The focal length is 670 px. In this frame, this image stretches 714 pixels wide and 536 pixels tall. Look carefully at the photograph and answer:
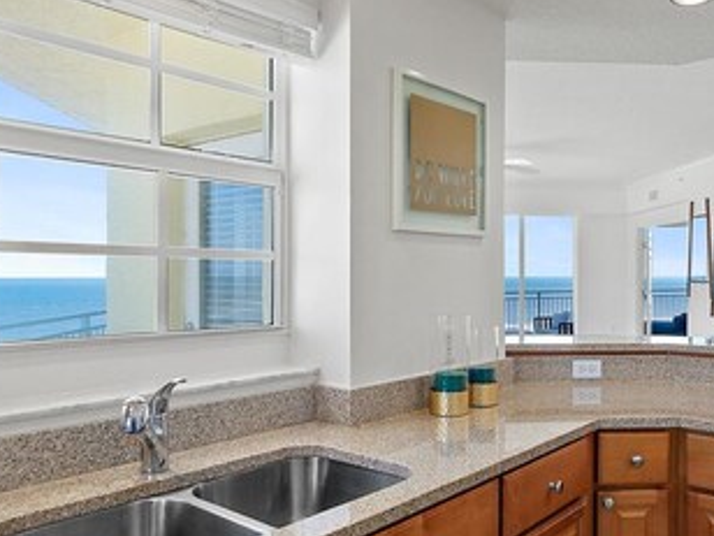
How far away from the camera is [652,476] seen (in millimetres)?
1969

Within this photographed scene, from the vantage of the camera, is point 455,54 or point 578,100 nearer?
point 455,54

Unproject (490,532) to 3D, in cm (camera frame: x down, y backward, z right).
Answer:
(65, -158, 33)

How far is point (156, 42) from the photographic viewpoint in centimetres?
193

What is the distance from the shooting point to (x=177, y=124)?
198 cm

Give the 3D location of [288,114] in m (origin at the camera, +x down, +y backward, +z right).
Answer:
(-0.49, -2.21, -0.20)

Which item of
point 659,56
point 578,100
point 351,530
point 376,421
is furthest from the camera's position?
point 578,100

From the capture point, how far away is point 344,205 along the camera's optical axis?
2.04m

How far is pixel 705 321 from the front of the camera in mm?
6916

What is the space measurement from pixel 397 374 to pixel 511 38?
152cm

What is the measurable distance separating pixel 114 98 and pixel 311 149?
567mm

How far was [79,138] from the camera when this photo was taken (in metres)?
1.76

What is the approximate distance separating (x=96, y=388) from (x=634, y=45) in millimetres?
2402

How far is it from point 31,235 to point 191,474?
0.68 m

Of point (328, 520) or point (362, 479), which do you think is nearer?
point (328, 520)

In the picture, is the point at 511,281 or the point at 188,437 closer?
the point at 188,437

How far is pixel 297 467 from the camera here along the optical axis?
177cm

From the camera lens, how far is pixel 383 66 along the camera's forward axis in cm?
212

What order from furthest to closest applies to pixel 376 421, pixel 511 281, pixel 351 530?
pixel 511 281 > pixel 376 421 > pixel 351 530

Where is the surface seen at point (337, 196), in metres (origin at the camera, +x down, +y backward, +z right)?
(-0.22, -2.06, -0.05)

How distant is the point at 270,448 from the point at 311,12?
50.9 inches

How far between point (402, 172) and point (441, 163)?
0.21m

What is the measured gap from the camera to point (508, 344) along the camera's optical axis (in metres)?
2.81
